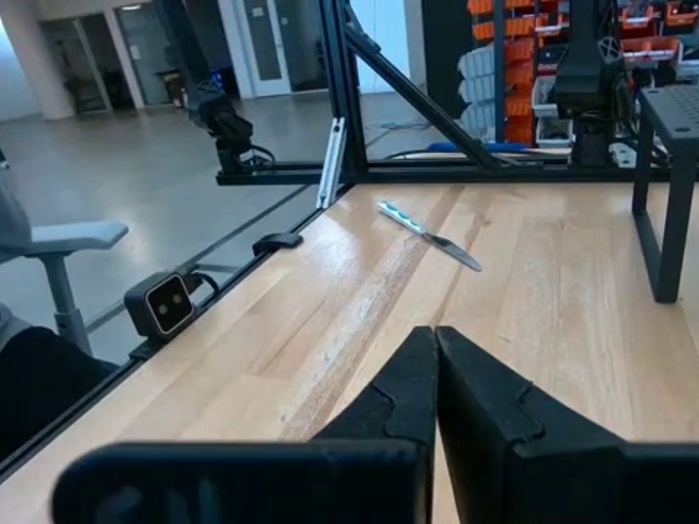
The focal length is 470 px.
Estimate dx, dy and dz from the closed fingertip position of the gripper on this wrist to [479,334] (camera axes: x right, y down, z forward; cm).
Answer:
(8.7, 3.9, 26.6)

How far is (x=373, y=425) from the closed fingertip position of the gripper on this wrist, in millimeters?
49

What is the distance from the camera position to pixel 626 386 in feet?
0.973

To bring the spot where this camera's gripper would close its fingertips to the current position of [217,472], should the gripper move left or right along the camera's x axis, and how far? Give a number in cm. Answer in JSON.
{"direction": "left", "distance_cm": 2.8}

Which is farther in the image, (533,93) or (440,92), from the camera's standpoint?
(440,92)

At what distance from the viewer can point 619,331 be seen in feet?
1.144

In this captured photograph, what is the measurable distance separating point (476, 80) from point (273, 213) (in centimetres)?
155.2

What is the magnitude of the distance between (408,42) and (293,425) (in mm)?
4637

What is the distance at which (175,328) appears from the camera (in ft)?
1.436

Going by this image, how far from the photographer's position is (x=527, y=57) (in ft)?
7.420

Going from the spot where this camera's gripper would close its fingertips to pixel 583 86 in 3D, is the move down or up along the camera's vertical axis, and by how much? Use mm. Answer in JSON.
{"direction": "up", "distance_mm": 247}

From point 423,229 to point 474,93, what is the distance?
2286mm

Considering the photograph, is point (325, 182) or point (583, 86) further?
point (325, 182)

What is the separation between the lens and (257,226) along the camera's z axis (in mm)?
3117

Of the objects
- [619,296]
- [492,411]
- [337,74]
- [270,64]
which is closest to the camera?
[492,411]

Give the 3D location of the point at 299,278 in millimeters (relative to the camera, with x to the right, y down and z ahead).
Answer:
(-52, 18, 508)

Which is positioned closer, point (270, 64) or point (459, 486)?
point (459, 486)

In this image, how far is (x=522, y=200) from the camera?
614 mm

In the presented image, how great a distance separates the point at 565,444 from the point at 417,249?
0.478 meters

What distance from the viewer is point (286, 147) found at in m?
3.393

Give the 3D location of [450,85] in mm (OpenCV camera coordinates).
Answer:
(719, -1251, 3286)

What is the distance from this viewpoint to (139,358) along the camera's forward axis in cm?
41.9

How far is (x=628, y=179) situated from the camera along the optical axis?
24.11 inches

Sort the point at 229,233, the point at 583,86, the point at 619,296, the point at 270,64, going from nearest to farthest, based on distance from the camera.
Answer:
the point at 619,296 → the point at 583,86 → the point at 229,233 → the point at 270,64

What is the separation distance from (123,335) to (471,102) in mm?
2136

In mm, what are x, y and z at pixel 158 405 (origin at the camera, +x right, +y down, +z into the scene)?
(-142, 107, 359)

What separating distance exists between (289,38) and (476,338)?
16.805 feet
